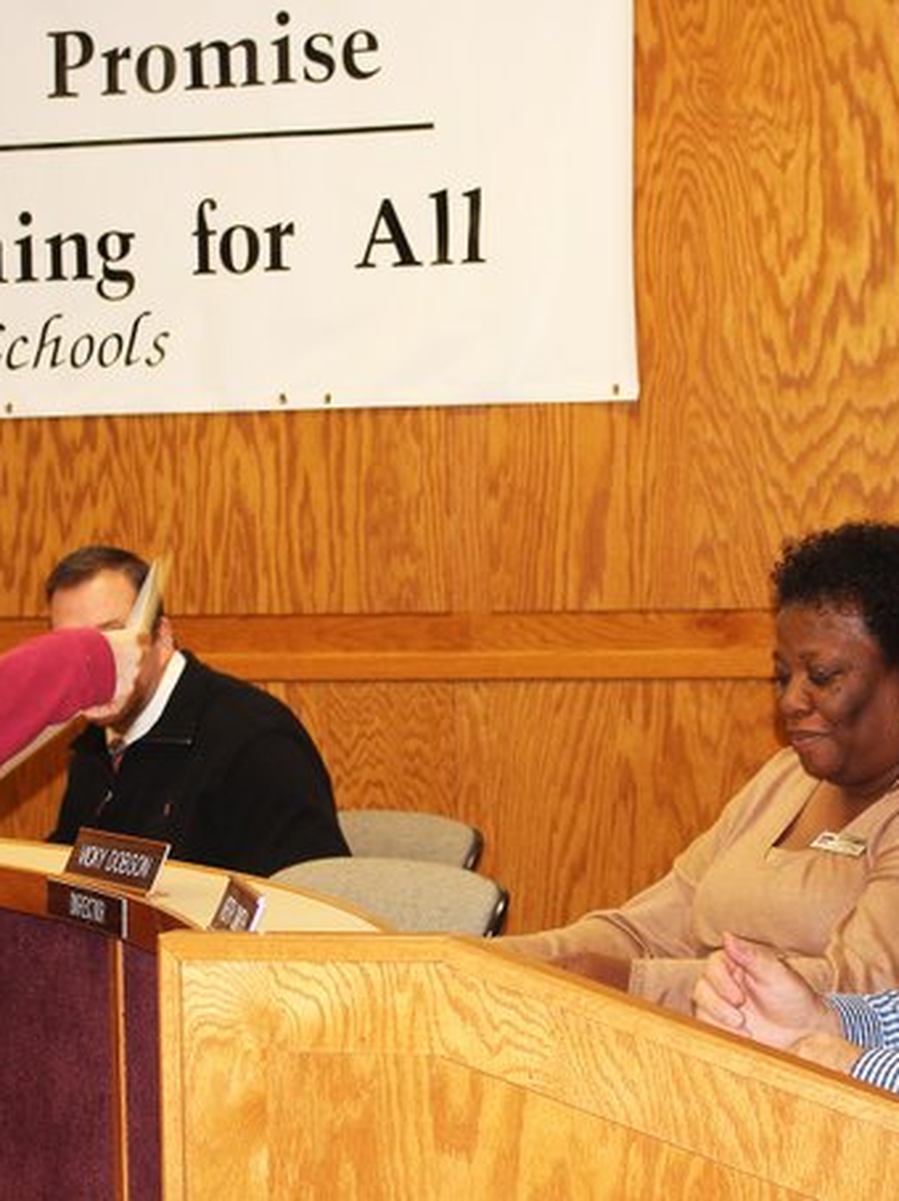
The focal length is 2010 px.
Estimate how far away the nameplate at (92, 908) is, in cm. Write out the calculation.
Edge pixels: (46, 895), (128, 920)
Actual span: about 10.3 cm
Span in pixels = sqrt((128 - 46)^2 + (920 - 895)^2) = 86 px
Distance = focal length * actual span / span in pixels = 2010 * 10.3 / 86 = 240.7 cm
